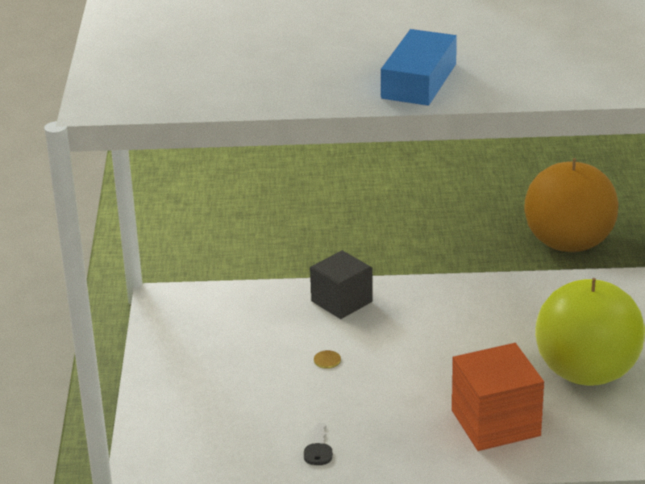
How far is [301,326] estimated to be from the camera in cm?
122.2

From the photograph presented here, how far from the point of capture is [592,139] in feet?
4.86

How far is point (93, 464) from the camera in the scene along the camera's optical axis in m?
1.04

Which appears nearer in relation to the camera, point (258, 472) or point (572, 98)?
point (572, 98)

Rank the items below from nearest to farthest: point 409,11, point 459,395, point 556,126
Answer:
point 556,126
point 409,11
point 459,395

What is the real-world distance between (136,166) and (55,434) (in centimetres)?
89.6

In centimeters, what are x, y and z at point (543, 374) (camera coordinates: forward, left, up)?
(116.4, -15.8, -9.5)

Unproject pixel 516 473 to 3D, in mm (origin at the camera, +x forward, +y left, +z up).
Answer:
(1076, -128, -153)

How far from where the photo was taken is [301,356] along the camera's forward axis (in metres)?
1.19

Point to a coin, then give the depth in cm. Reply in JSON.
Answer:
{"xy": [326, 359], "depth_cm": 118.3}

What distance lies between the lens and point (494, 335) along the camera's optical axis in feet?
3.95

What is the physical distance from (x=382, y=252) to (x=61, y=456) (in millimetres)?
338

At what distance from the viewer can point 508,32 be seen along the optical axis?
100.3 centimetres

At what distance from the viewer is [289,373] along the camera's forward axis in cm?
117.4

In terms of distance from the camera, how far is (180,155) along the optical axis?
1.48m

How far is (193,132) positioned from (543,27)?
238mm

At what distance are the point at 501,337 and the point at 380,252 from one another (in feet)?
0.55

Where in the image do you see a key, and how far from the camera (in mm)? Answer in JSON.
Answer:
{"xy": [318, 448], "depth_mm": 1098}

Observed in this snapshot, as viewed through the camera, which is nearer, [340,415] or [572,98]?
[572,98]
